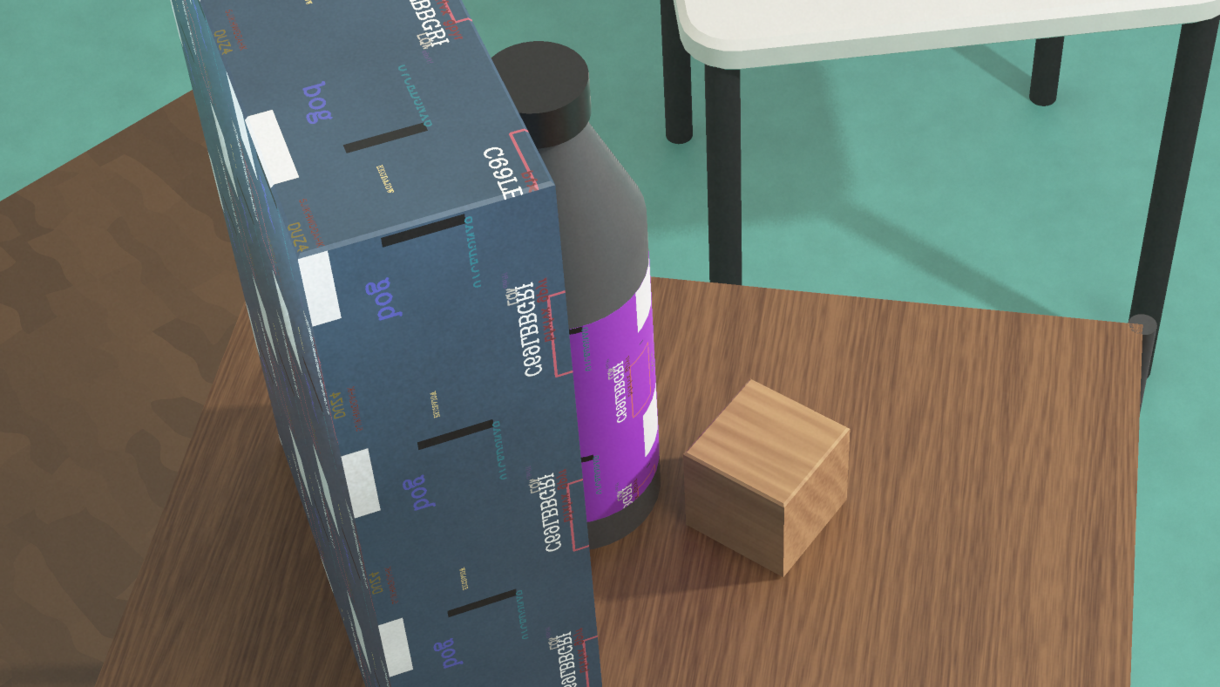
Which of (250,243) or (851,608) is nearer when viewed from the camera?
(250,243)

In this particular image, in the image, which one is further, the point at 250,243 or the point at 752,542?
the point at 752,542

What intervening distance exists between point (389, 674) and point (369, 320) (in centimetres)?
12.8

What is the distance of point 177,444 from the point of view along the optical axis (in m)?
1.147

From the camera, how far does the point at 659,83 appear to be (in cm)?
238.8

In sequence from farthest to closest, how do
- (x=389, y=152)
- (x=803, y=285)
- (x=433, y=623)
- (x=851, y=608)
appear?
(x=803, y=285), (x=851, y=608), (x=433, y=623), (x=389, y=152)

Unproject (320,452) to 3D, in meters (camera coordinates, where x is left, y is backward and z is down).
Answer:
(0.074, -0.575, 0.028)

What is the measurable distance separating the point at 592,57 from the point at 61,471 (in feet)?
4.461

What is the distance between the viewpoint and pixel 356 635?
66.6 cm

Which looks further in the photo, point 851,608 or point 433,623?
point 851,608

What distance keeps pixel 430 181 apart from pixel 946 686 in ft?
0.982

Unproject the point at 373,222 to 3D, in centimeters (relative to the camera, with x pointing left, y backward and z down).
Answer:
(4.9, -46.3, -2.5)

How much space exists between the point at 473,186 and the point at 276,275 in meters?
0.087

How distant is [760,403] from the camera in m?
0.725

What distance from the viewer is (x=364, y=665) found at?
26.46 inches

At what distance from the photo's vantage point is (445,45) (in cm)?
49.9

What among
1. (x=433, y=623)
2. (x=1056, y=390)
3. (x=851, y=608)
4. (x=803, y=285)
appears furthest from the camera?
(x=803, y=285)

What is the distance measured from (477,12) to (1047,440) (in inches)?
70.54

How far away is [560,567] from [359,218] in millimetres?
135

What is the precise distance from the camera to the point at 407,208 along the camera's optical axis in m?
0.466

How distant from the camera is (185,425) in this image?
3.791 ft

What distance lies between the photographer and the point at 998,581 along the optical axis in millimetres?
720

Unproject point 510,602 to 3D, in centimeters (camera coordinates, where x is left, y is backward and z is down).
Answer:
(2.5, -56.8, 6.5)
